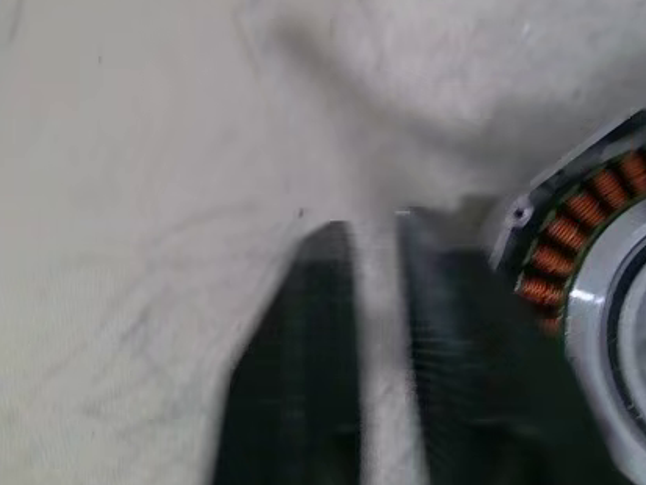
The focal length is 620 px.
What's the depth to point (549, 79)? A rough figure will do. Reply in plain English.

The z-distance from the camera to point (549, 79) is 14 cm.

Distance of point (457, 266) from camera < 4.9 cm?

No

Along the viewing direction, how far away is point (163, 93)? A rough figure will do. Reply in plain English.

The distance between the lens and point (163, 93) is 15 cm.

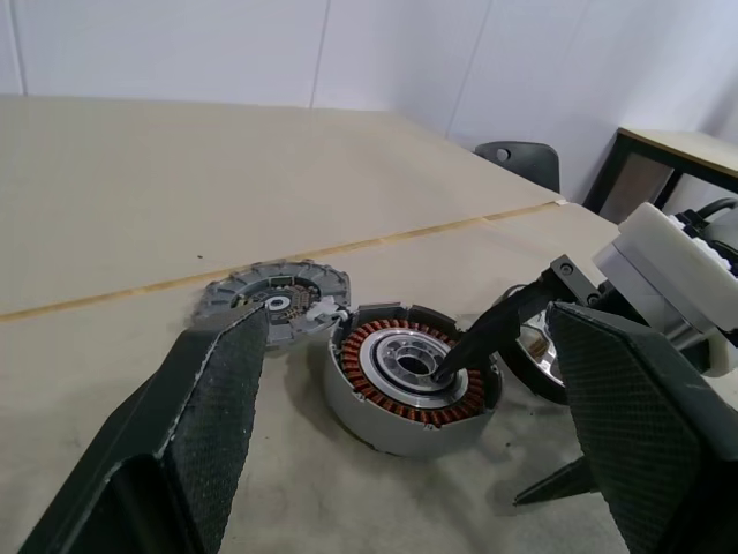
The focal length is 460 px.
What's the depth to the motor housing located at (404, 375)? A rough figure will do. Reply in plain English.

The z-distance from the camera to the motor housing located at (404, 375) is 21 cm.

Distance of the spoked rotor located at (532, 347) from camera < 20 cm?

No

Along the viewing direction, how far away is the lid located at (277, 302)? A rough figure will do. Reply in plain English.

The distance between the lens and the lid located at (277, 302) is 26 cm.

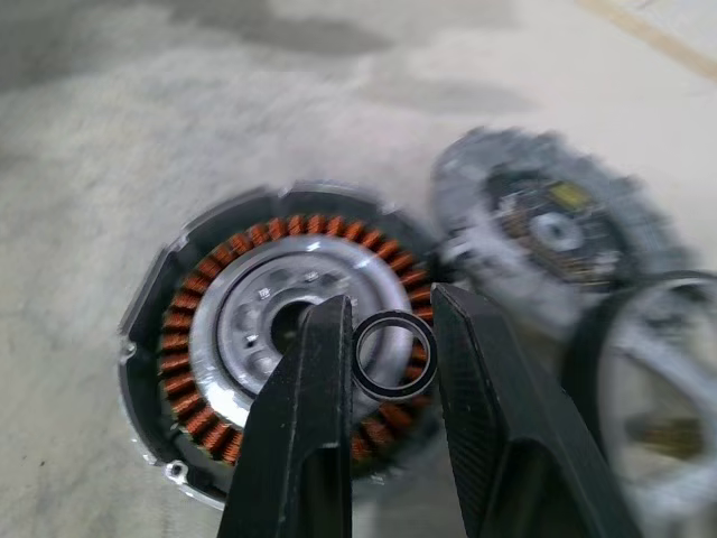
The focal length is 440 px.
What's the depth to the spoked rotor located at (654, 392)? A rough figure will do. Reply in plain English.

The z-distance from the camera to the spoked rotor located at (654, 392) is 12 cm.

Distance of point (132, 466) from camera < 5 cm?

No

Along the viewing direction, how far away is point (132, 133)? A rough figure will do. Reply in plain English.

The distance between the lens and point (132, 133) is 19 cm.

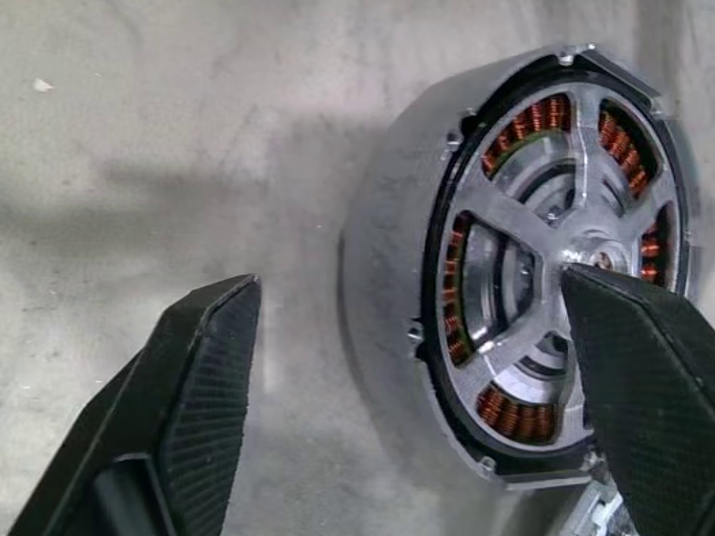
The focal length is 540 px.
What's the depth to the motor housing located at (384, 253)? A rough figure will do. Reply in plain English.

The z-distance from the camera to the motor housing located at (384, 253) is 12 cm.

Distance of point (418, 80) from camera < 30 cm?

Yes

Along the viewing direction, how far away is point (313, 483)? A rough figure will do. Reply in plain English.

The distance between the lens and point (313, 483) is 13 cm.

